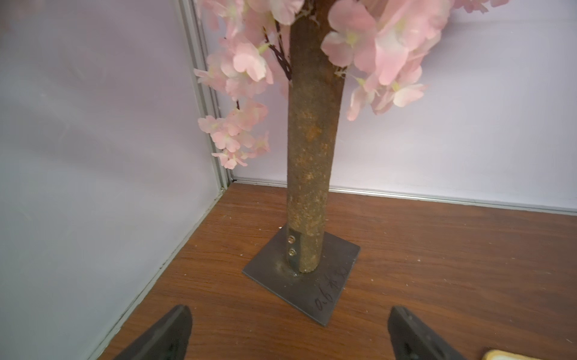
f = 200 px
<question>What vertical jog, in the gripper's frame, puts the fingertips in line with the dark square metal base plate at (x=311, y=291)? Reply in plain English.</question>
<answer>You'd move 15.0 centimetres down.</answer>
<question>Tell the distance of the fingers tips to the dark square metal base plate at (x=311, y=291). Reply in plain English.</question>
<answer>I estimate 19.7 centimetres.</answer>
